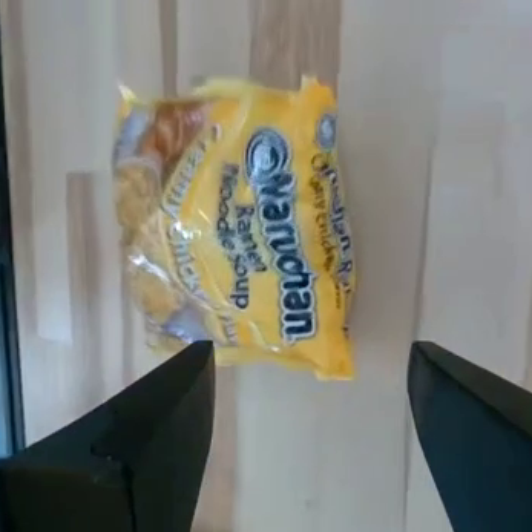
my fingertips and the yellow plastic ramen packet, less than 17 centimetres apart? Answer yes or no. Yes
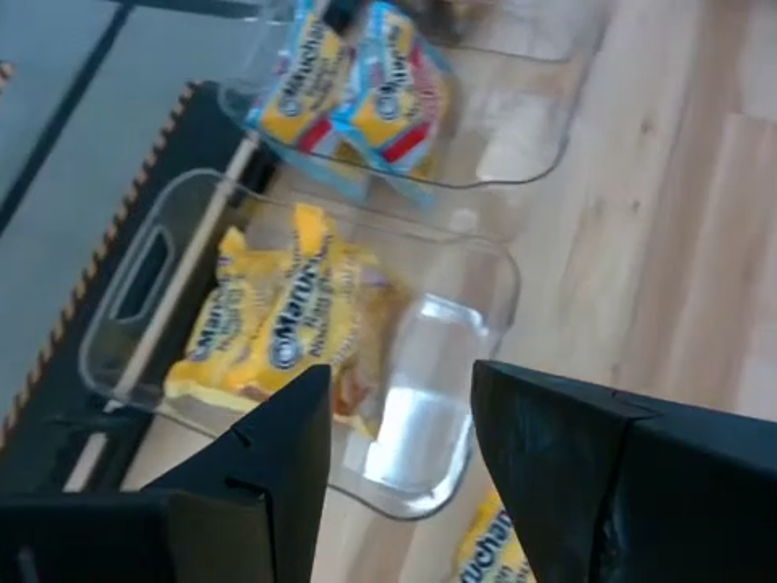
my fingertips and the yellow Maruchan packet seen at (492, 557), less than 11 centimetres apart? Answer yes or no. No
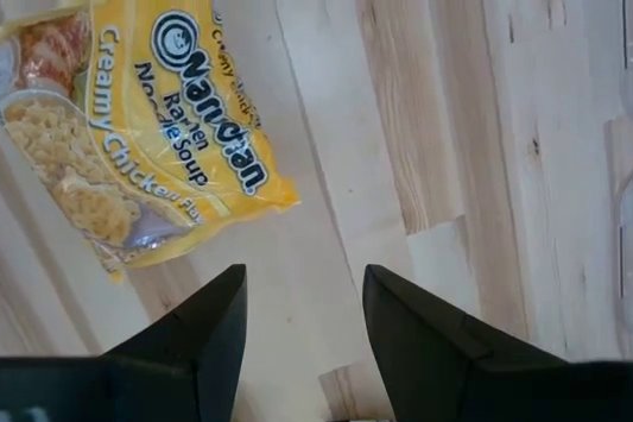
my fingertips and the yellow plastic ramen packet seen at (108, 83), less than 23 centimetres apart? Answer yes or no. Yes
